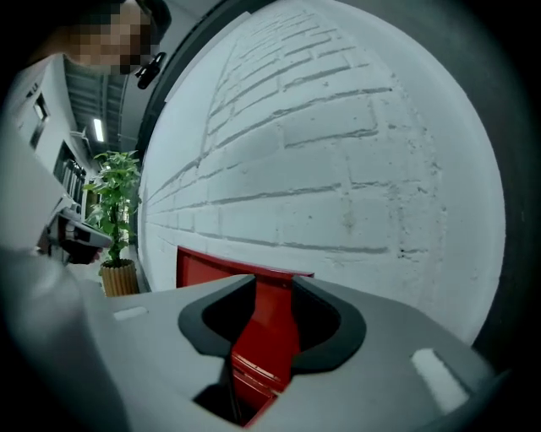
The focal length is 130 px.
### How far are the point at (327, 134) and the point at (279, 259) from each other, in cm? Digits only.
16.0

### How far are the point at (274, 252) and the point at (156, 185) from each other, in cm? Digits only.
86.3

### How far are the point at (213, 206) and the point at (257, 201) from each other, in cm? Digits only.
11.2

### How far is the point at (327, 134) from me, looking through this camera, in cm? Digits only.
12.6

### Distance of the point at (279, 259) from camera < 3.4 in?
nope

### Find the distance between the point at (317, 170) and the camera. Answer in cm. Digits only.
13.3

